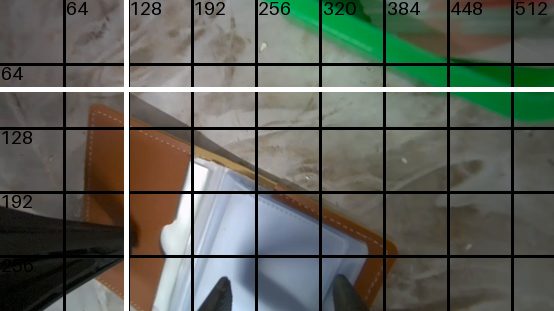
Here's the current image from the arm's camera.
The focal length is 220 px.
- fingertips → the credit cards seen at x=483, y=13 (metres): 0.107
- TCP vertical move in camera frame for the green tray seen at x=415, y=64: up
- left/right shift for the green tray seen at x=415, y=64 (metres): right 0.032
